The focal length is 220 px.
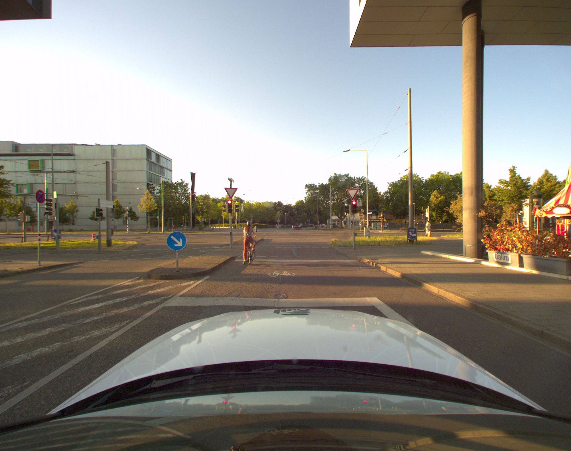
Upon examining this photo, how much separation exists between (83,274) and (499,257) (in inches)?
556

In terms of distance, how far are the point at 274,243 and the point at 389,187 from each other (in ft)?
214

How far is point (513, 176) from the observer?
21.8m

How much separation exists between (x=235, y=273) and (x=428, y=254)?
9.21 meters

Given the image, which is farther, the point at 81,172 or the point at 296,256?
the point at 81,172

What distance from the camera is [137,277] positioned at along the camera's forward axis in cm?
703

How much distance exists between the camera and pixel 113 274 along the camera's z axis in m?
7.67

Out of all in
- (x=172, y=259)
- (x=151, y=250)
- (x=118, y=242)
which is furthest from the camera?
(x=118, y=242)

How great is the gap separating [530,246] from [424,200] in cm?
6363

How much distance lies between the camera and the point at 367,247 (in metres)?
15.3

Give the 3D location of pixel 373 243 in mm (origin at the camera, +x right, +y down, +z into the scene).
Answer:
(6659, 1368, 16737)

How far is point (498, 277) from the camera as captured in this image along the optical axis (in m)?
5.74

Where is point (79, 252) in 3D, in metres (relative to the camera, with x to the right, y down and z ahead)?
(-13.49, 1.76, 14.73)

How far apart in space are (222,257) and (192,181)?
68567 mm

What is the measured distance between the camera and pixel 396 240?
61.3 ft

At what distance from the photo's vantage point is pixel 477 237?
906 cm

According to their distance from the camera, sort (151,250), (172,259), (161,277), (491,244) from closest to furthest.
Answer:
(161,277) < (491,244) < (172,259) < (151,250)

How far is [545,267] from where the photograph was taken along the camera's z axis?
5.84 metres

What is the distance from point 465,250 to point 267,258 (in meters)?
8.69

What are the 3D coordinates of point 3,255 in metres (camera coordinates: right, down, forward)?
(-17.10, 1.78, 13.72)

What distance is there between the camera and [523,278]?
549cm

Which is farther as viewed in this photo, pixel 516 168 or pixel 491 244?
pixel 516 168
